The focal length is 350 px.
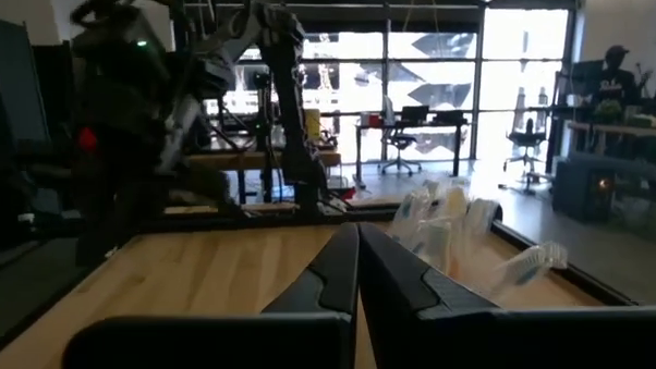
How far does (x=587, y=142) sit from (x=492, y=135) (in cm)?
120.6

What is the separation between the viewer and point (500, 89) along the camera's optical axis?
13.874ft

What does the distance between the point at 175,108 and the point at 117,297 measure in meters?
0.306

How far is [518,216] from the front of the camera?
313.6 cm

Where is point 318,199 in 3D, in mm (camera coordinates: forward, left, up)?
(772, 20, -33)

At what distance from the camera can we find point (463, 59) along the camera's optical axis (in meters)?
4.252

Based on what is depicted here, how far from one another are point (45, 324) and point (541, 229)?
316.1cm

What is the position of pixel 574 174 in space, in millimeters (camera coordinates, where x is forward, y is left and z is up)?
(2980, -2106, 84)

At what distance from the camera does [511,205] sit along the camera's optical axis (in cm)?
341.0

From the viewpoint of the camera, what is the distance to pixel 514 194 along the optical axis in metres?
3.768

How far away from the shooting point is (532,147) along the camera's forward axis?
4026mm

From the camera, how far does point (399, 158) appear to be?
4.139 metres

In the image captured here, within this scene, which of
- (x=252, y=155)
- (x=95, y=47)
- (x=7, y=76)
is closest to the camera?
(x=95, y=47)

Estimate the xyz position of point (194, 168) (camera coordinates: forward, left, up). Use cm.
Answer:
(32.9, 12.4, 1.5)

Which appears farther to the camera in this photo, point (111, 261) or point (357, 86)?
point (357, 86)

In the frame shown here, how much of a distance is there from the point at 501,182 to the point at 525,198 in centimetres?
42.1

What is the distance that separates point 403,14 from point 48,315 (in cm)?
439.0

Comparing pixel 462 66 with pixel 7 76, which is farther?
pixel 462 66

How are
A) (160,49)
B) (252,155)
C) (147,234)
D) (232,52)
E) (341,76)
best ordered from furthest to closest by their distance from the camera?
(341,76)
(252,155)
(147,234)
(232,52)
(160,49)

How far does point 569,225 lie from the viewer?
2892 millimetres

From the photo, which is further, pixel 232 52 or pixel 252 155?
pixel 252 155

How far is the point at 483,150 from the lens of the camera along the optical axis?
14.365ft

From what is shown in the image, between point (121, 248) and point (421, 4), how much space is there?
4.261m
